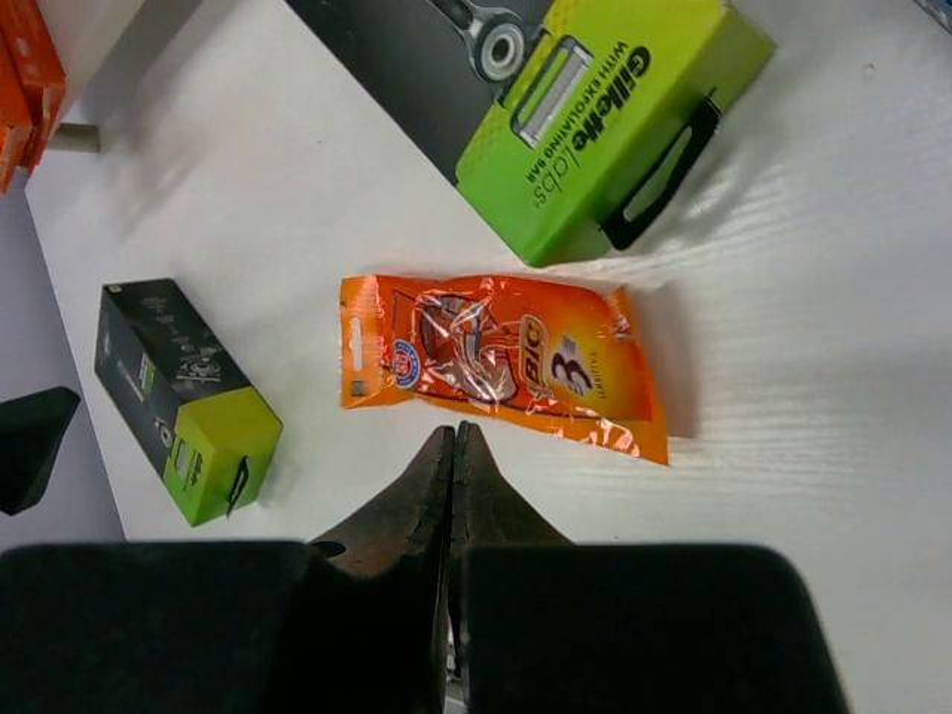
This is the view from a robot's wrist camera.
> What's the straight distance from the orange cardboard Gillette razor box at <40, 73> over to the black-and-lime-green box at <203, 424>?
Around 25.0 centimetres.
> What size is the black-and-lime-green box at <203, 424> along its longest edge?
Around 19.9 centimetres long.
> camera to the black-and-lime-green box at <203, 424> distance pls
40.8 centimetres.
